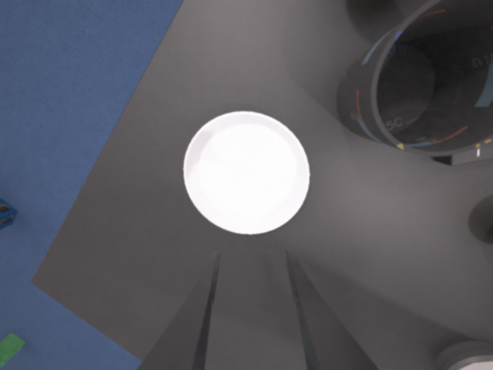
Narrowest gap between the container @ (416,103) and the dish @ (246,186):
4.4 cm
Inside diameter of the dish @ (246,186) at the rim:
13.0 cm
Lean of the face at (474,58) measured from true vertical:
1 deg
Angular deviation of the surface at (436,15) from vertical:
0 deg
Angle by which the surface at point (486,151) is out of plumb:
90 deg
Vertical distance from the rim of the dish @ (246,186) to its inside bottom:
1.7 cm
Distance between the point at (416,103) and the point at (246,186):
17.7 cm
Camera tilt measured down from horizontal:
69 deg
